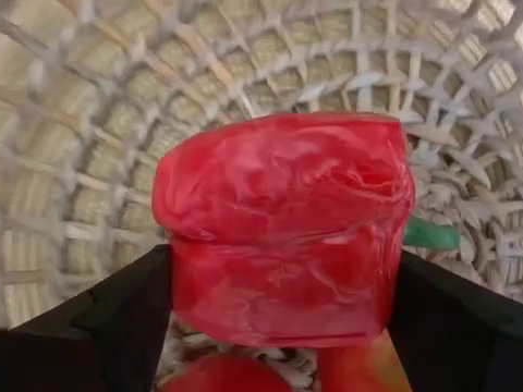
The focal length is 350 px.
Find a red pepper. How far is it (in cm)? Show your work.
Pixel: (283, 222)
Endpoints: (168, 230), (402, 230)
Size in the image = 402 - 168 = 234 px
Real size: about 6.1 cm
Distance = focal length * real size / size in the image = 350 * 6.1 / 234 = 9.1 cm
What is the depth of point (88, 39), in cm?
15.7
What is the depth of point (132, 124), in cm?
15.9
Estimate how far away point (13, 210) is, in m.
0.154
